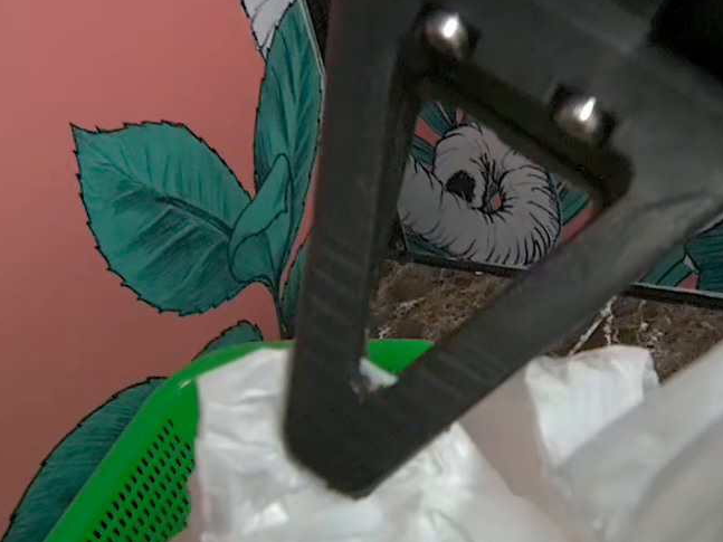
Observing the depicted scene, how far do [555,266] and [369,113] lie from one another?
31 millimetres

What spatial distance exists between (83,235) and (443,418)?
1.955ft

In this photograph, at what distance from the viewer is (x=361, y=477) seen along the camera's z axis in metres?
0.11

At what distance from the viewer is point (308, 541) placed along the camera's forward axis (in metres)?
0.12

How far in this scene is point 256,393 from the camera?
0.12 meters

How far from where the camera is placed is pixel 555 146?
10.2 cm

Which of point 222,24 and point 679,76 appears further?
point 222,24

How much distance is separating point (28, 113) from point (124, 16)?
112mm

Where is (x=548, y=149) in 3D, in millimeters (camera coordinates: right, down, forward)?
(27, -16, 103)

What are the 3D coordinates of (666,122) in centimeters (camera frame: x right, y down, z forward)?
(3.7, -1.7, 8.6)

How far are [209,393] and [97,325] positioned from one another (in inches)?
22.96

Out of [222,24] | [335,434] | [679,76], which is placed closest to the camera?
[679,76]

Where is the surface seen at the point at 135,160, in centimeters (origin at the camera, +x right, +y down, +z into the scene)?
(-18.6, -8.9, 68.0)

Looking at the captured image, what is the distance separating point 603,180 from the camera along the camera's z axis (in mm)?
99

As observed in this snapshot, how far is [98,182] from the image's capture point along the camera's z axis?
2.155 feet

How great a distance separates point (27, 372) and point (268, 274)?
25.9 centimetres

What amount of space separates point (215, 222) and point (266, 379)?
2.140ft

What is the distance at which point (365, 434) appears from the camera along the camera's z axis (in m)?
0.11

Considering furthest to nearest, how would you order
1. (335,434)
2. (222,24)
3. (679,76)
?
1. (222,24)
2. (335,434)
3. (679,76)

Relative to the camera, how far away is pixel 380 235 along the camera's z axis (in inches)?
4.25

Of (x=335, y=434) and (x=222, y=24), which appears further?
(x=222, y=24)

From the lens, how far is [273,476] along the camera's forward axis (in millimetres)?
117

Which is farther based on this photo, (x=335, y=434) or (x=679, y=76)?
(x=335, y=434)
